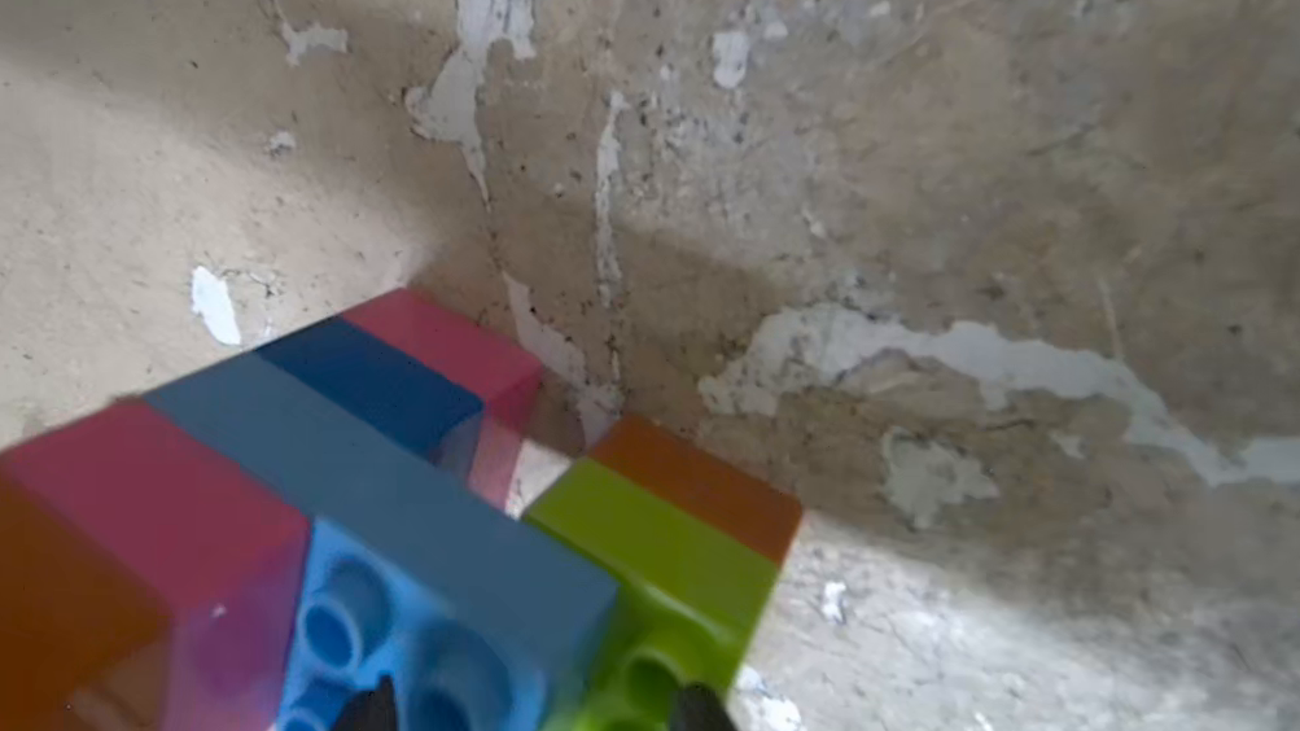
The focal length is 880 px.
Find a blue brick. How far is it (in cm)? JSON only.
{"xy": [362, 371], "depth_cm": 13.3}
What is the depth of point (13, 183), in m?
0.215
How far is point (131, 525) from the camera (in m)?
0.095
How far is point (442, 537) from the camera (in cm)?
10.5
